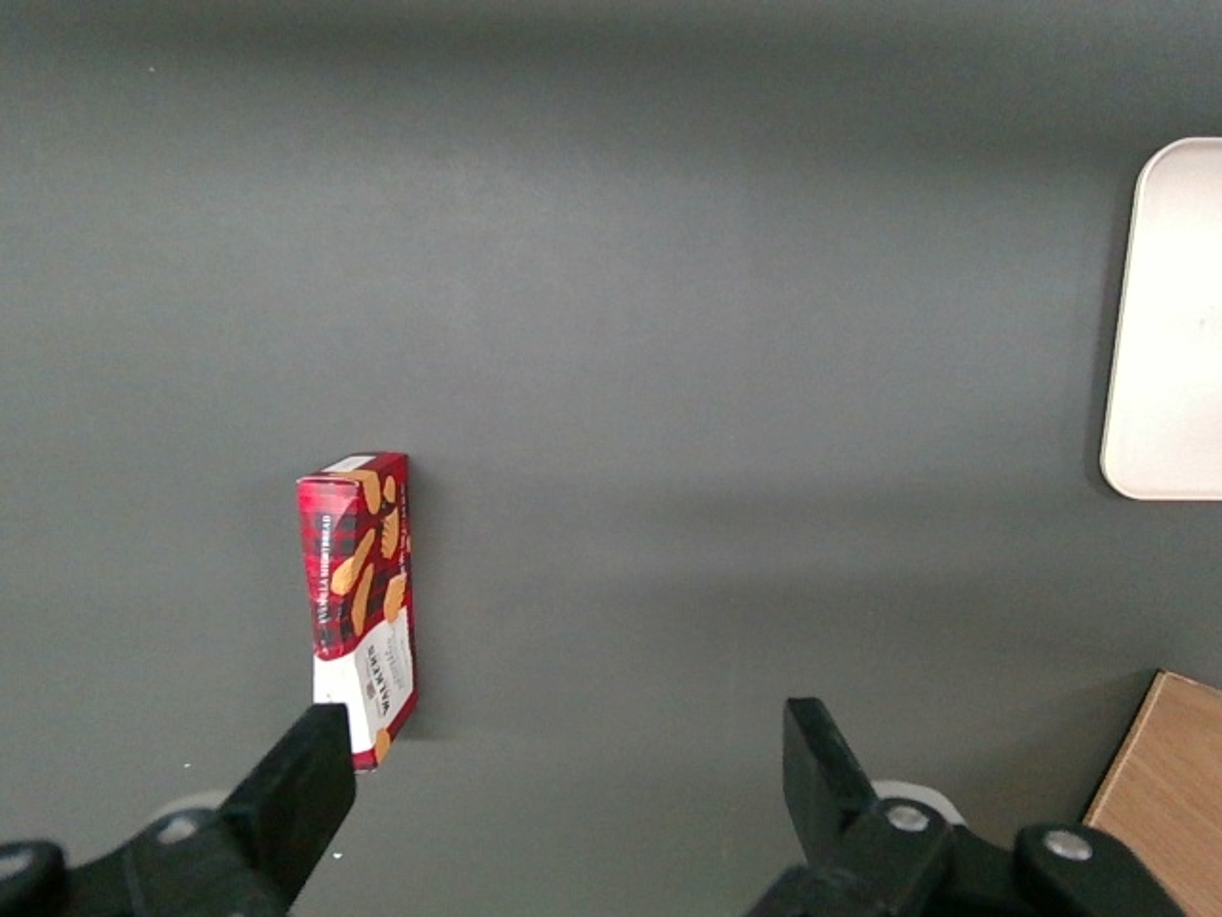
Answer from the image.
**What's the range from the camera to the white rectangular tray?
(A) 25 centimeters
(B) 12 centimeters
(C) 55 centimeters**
C

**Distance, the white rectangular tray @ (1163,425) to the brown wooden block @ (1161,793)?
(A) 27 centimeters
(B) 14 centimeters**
A

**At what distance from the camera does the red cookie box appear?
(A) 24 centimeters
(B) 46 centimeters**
B

